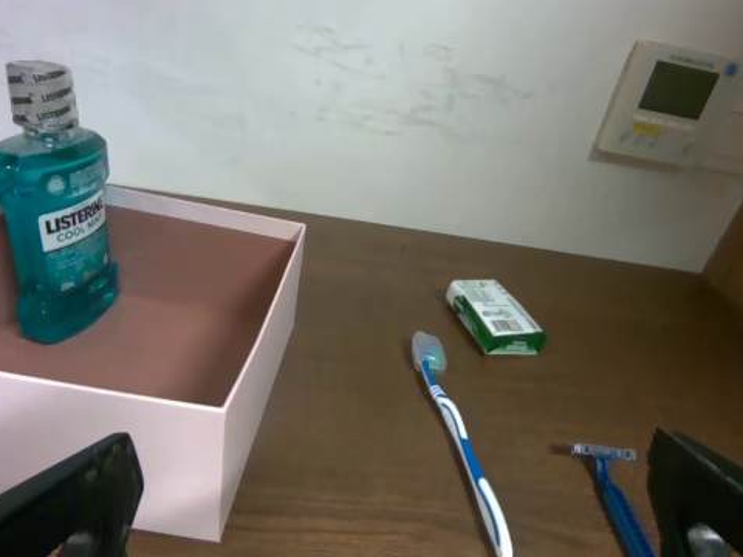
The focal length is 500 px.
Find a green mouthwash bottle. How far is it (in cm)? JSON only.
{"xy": [47, 163], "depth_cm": 28.4}
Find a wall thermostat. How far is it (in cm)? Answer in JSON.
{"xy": [675, 90], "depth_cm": 57.7}
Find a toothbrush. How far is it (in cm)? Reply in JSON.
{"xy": [427, 350], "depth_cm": 39.6}
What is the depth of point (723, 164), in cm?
63.3
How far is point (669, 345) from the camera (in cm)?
51.4
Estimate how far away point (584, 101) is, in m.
0.58
